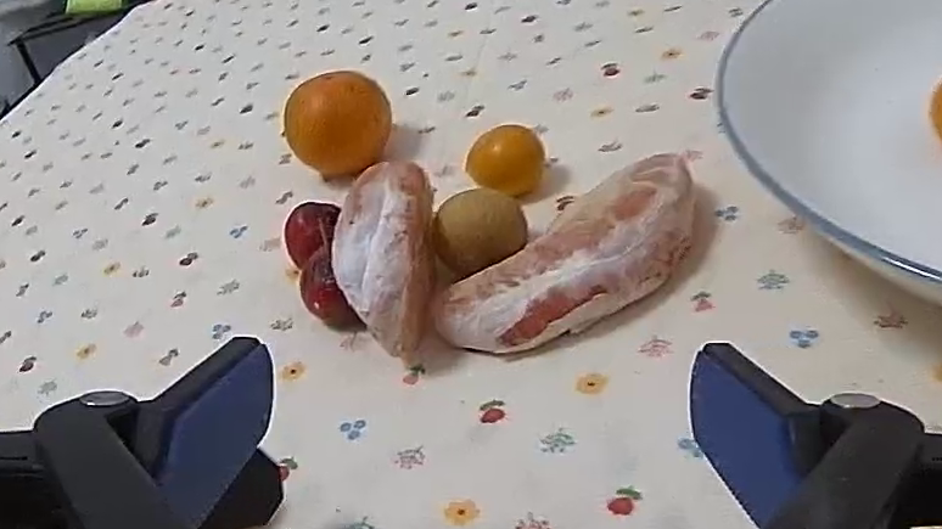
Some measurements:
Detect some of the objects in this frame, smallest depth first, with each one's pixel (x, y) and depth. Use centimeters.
1. brown round fruit: [320, 293]; 26.0 cm
2. brown round fruit: [475, 230]; 26.0 cm
3. brown round fruit: [309, 226]; 28.1 cm
4. orange fruit: [509, 159]; 29.5 cm
5. orange fruit: [338, 124]; 32.8 cm

